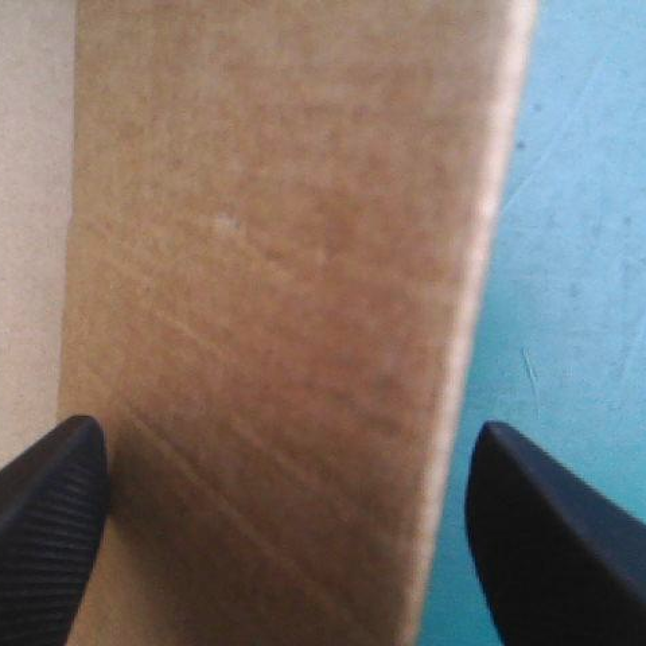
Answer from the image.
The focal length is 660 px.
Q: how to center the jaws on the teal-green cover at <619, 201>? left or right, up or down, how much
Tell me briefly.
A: 3.1 inches right and 1.5 inches up, then it's aligned.
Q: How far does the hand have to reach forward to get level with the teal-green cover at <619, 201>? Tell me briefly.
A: About 2.2 inches, forward only.
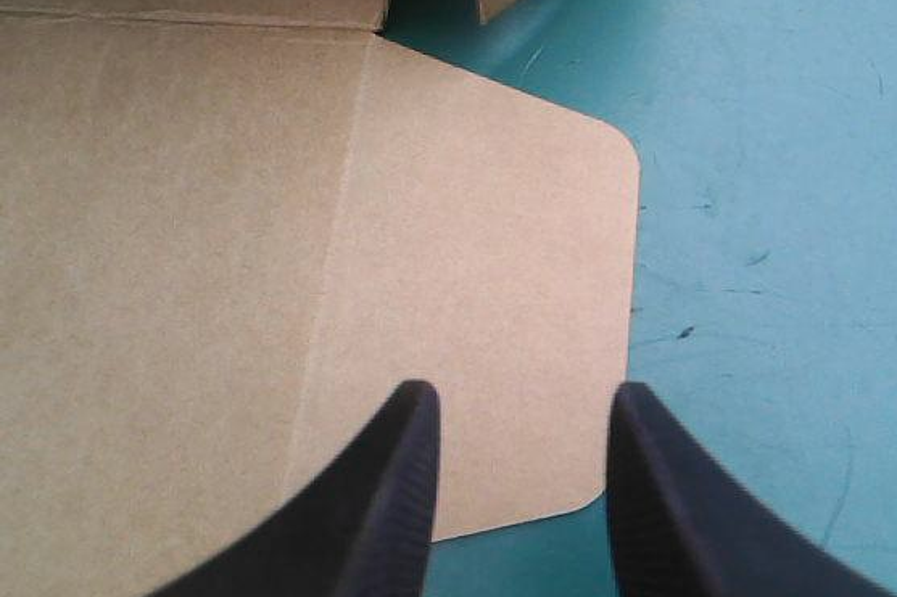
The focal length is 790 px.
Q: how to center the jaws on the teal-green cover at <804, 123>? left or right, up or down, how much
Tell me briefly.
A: 3.7 inches right and 0.5 inches up, then it's aligned.
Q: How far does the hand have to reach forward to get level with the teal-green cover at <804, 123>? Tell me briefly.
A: About 6.1 inches, forward only.
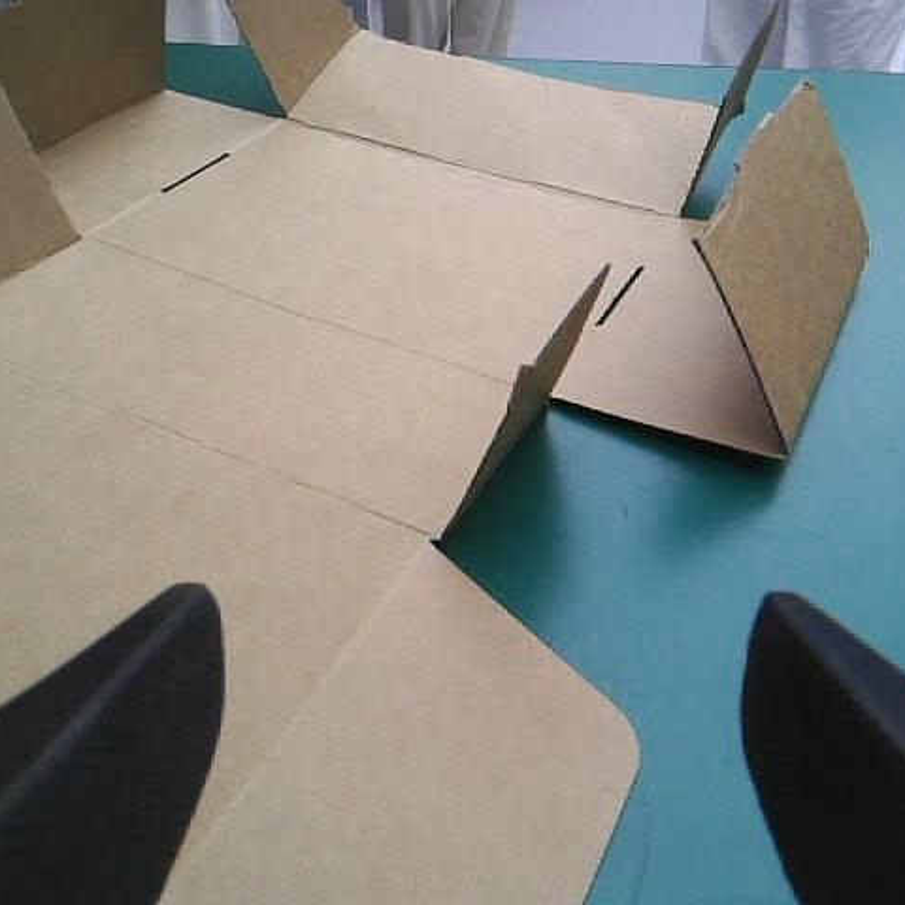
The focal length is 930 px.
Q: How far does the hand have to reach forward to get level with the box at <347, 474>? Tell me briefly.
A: About 9.4 inches, forward only.
